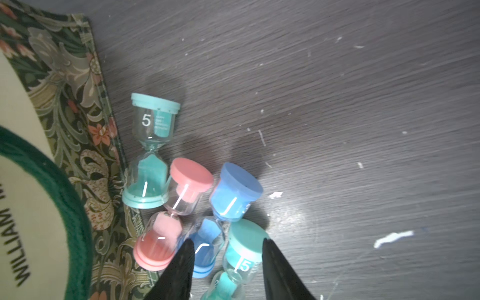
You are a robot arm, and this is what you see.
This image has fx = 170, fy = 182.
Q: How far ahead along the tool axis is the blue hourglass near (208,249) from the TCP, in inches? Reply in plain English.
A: The along-axis distance from the fingertips to the blue hourglass near (208,249) works out to 1.8 in.
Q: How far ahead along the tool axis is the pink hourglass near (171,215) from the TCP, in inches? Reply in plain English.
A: The along-axis distance from the fingertips to the pink hourglass near (171,215) works out to 2.6 in.
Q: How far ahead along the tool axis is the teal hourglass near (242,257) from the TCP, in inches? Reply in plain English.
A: The along-axis distance from the fingertips to the teal hourglass near (242,257) works out to 1.2 in.
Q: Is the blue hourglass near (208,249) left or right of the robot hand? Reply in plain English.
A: In this image, the blue hourglass near (208,249) sits on the gripper's left.
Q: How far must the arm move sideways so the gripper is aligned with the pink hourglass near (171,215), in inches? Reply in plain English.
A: Laterally, the pink hourglass near (171,215) lies away from the gripper tips by 2.7 in left.
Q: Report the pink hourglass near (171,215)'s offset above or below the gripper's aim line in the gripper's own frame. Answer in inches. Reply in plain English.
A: For the arm to point straight at the pink hourglass near (171,215), its up/down shift in gripper coordinates is 1.9 in down.
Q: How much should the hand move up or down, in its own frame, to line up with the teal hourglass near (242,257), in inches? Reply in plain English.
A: In gripper coordinates, the vertical correction needed to align with the teal hourglass near (242,257) is 2.2 in down.
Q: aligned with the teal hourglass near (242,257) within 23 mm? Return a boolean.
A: False
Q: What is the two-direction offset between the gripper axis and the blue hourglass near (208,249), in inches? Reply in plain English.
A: The in-plane displacement from the gripper axis to the blue hourglass near (208,249) amounts to 1.1 in left and 2.7 in down.
